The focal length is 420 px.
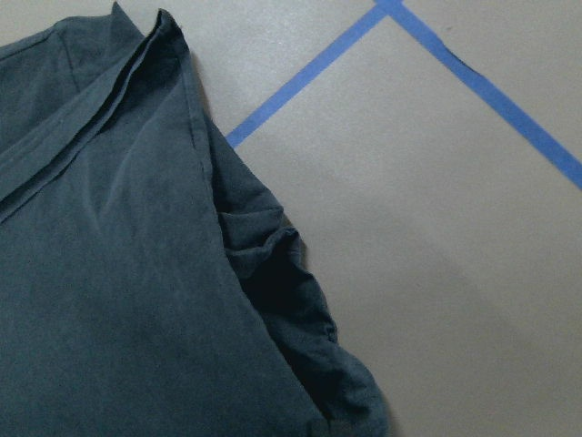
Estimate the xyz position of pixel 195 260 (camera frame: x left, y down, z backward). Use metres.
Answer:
(0.050, 0.023, -0.220)

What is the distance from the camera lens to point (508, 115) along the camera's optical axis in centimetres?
22.3

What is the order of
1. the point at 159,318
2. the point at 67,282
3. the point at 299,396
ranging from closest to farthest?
1. the point at 299,396
2. the point at 159,318
3. the point at 67,282

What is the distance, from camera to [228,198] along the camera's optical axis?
9.34 inches

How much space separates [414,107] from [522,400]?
0.157 m

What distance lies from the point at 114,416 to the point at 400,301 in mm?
161

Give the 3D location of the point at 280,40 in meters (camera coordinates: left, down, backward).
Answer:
(0.007, -0.111, -0.265)

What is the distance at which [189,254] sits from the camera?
0.222 metres

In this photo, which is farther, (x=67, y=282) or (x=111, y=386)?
(x=67, y=282)

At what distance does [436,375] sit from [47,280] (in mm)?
223

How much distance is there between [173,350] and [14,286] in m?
0.117

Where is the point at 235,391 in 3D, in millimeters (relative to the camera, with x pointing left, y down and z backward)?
(27, 84, -203)

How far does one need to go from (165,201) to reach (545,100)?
0.210m

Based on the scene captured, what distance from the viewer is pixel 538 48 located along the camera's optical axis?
226 millimetres

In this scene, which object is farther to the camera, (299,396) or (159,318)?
(159,318)

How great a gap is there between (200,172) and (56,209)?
9.9 centimetres

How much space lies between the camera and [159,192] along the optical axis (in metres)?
0.234

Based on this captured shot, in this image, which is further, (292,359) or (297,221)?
(297,221)

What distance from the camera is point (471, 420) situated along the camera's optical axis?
201 mm

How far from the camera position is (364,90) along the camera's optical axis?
24.5 centimetres

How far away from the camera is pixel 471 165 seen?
0.222 m

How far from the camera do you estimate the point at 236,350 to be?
0.671 feet

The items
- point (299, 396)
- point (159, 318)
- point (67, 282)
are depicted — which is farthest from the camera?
point (67, 282)
